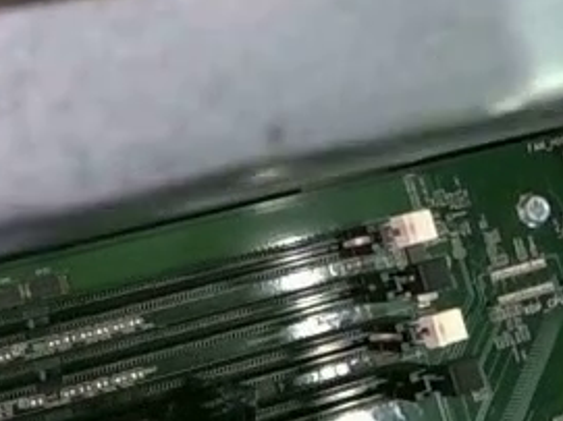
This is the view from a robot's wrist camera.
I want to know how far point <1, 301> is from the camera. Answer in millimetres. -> Roughly 164 millimetres from the viewpoint.
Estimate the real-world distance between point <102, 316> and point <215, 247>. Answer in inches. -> About 1.1 inches.
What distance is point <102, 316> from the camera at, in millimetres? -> About 170 millimetres from the camera.
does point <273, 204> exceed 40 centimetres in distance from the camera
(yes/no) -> no
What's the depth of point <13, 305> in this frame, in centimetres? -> It's roughly 16.5 centimetres from the lens.
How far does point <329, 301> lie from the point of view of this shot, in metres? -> Its depth is about 0.184 metres.
